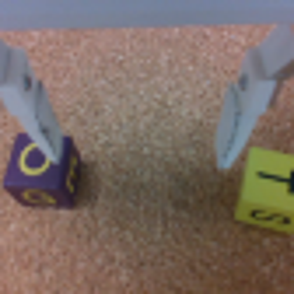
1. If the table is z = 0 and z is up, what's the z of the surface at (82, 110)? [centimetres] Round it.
0 cm
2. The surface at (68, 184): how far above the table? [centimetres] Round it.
2 cm
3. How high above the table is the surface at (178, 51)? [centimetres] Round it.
0 cm
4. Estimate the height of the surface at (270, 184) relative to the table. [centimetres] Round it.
3 cm
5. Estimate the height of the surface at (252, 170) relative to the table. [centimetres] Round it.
3 cm
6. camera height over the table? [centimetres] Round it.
23 cm
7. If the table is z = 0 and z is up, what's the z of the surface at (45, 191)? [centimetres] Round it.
3 cm
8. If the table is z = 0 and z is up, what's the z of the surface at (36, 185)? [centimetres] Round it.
3 cm
